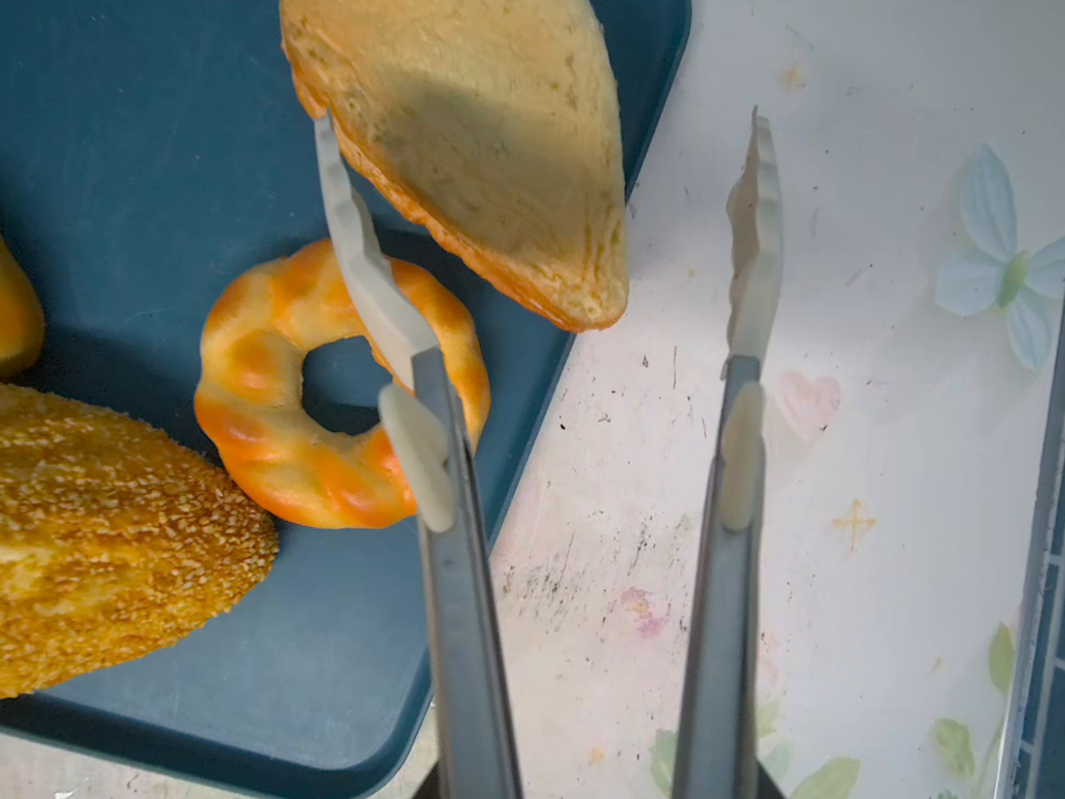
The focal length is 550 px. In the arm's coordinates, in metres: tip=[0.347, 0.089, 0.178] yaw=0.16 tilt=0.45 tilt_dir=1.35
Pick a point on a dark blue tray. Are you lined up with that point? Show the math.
Dark blue tray: at (86, 82)
Spot straight below the gripper: (516, 561)
Error right in the image ~ -0.158 m
Error up in the image ~ 0.176 m
Image right, in the arm's axes = (cos(yaw), sin(yaw)) = (cos(0.16), sin(0.16)) = (0.987, 0.159)
Image up, in the arm's axes = (-sin(yaw), cos(yaw)) = (-0.159, 0.987)
Move = error right * image right + error up * image up = -0.158 * (0.987, 0.159) + 0.176 * (-0.159, 0.987) = (-0.184, 0.149) m
Target = tip + move = (0.347, 0.089) + (-0.184, 0.149) = (0.163, 0.238) m
Length of the move = sqrt((-0.184)**2 + 0.149**2) = 0.237 m
Lined up (within 0.02 m)? 0.237 >= 0.02, so no
